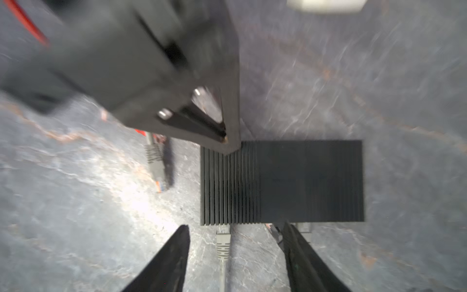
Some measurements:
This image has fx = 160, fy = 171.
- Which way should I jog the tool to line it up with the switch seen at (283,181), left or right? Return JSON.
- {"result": "right"}
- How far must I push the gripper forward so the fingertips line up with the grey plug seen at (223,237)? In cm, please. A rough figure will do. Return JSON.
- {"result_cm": 4}
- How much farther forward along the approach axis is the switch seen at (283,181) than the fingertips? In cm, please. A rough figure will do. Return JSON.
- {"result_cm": 5}
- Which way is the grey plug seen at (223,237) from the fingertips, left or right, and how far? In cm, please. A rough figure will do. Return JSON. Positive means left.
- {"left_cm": 1}
